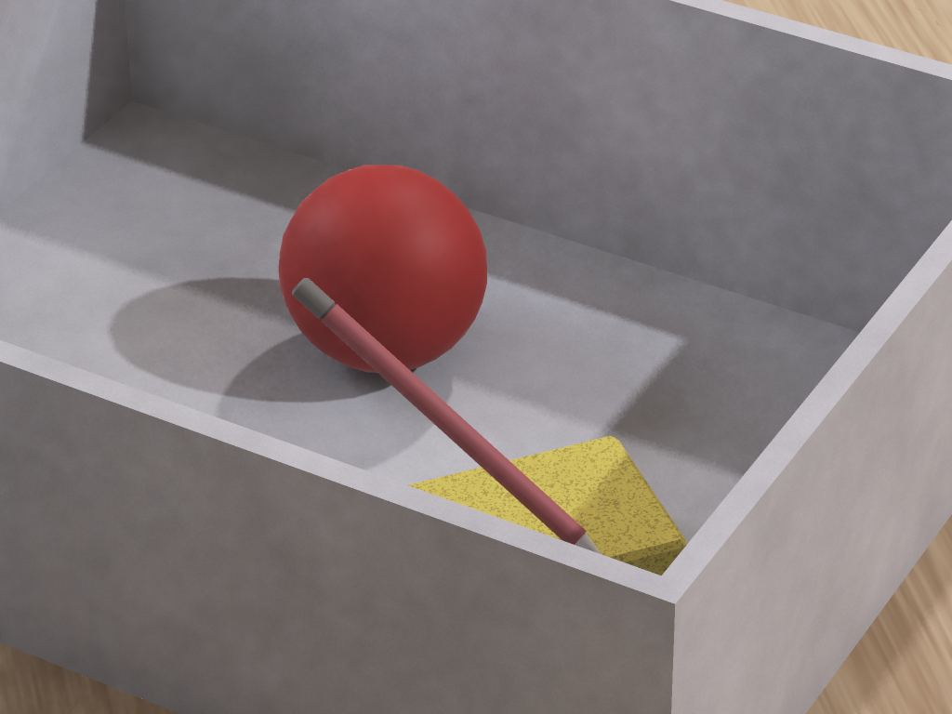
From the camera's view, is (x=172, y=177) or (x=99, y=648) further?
(x=172, y=177)

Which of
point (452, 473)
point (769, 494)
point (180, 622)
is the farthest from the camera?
point (452, 473)

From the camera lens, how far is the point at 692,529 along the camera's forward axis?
3.969 ft

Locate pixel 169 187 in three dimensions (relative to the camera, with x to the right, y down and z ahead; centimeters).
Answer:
(-11.9, -6.6, 137.9)

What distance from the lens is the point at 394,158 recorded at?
54.01 inches

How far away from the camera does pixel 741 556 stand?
3.405 ft

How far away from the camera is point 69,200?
1.37 metres

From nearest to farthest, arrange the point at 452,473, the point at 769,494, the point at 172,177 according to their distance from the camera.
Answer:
the point at 769,494 → the point at 452,473 → the point at 172,177

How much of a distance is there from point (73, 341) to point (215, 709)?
21.4 cm

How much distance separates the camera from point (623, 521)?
1.16 metres

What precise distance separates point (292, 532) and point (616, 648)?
0.361 feet

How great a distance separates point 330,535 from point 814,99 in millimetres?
292

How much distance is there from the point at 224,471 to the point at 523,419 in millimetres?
213

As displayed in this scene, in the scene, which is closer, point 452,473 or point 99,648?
point 99,648

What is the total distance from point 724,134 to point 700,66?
0.091ft

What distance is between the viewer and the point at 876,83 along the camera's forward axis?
48.66 inches

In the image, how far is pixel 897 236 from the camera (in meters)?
1.27

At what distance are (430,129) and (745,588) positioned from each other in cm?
35.5

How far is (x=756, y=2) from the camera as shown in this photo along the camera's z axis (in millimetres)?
1493

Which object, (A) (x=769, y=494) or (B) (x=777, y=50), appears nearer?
(A) (x=769, y=494)

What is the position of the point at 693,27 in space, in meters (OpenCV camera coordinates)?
(0.077, -0.117, 1.264)

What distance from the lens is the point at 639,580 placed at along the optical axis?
100.8 cm

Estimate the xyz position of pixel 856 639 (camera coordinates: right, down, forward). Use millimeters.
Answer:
(125, 92, 1165)
